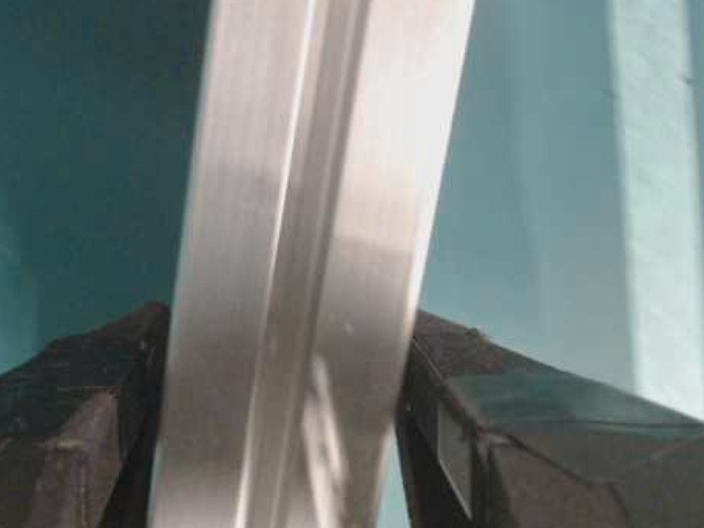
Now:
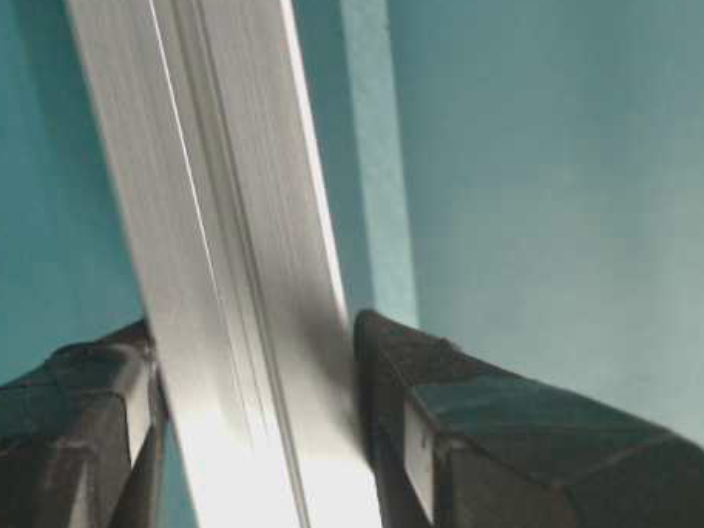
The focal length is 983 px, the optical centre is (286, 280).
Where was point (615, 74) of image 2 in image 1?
out of view
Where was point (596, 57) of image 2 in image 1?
out of view
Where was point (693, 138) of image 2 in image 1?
out of view
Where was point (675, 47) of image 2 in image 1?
out of view
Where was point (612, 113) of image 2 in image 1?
out of view
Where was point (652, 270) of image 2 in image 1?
out of view
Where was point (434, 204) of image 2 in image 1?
out of view
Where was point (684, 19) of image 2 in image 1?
out of view
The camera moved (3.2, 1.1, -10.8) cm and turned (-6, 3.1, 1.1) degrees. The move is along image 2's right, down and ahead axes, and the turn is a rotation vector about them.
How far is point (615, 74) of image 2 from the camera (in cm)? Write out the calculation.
In image 1: out of view, so can't triangulate
Depth by eye ≈ 27.2 cm
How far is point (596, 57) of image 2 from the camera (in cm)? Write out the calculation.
In image 1: out of view, so can't triangulate
Depth by eye ≈ 27.1 cm
